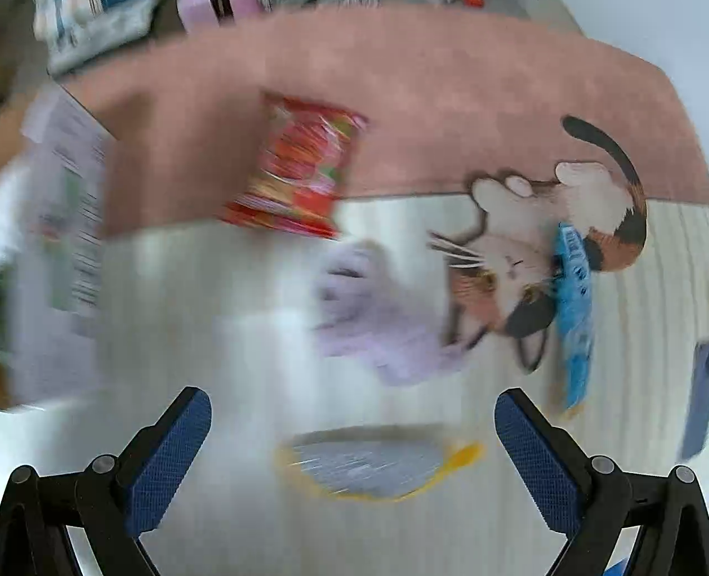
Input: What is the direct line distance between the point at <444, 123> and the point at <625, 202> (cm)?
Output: 19.9 centimeters.
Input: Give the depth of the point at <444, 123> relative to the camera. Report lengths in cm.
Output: 25.3 centimeters.
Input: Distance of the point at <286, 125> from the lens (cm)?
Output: 22.8 centimeters.
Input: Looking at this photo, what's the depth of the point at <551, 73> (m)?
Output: 0.264 meters.
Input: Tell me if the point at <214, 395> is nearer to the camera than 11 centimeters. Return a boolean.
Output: False
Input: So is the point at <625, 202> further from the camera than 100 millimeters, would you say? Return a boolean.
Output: True
